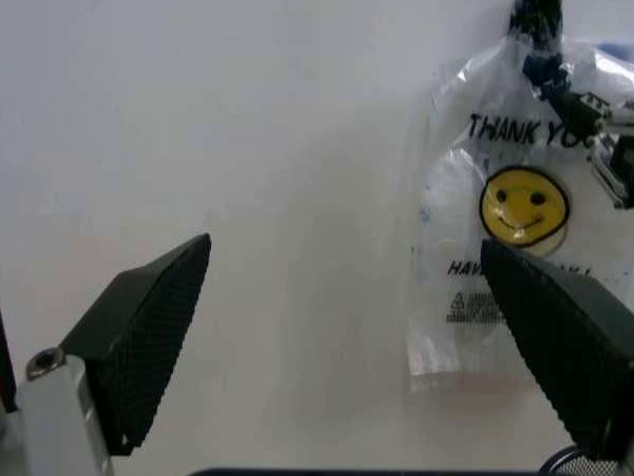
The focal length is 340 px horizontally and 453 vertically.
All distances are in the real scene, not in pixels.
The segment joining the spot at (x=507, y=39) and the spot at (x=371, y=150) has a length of 8.2 in.
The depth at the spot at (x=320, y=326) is 20.5 in.
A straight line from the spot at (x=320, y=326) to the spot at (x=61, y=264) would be 15.5 in long.
